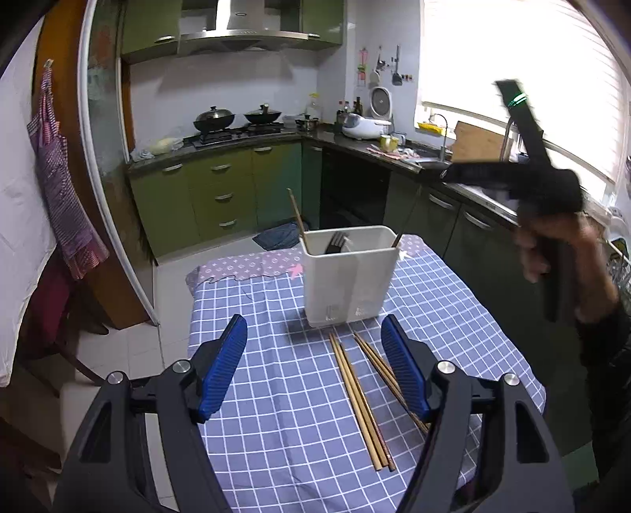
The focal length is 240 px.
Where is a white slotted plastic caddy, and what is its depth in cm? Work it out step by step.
Pixel: (347, 285)
Edge pixels: (303, 279), (392, 272)
Span in the image = √((392 − 303)² + (279 − 272)²) = 89 px
Physical span ≈ 13.8 cm
Depth = focal length × physical span ÷ span in the image = 240 × 13.8 ÷ 89 = 37.2 cm
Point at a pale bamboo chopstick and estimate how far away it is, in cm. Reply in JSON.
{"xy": [334, 342], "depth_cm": 39.0}
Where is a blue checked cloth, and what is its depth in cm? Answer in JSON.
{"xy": [286, 448], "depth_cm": 24.6}
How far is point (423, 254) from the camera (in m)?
0.600
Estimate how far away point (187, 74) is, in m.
1.361
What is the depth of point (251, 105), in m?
1.817
